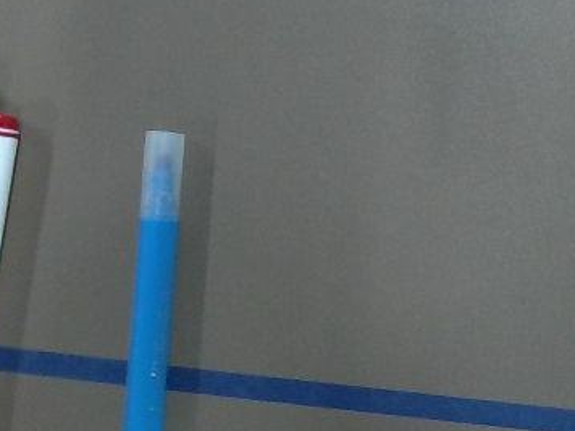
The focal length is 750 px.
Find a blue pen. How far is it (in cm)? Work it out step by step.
Position in the image: (163, 146)
Endpoints: (134, 299), (172, 302)
Size in the image = sqrt((172 - 134)^2 + (302 - 299)^2) = 38 px
Real size: about 1.5 cm
Depth = focal length * real size / size in the image = 750 * 1.5 / 38 = 29.6 cm
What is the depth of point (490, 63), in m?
0.31
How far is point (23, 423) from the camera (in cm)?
30.5
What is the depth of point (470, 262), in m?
0.30
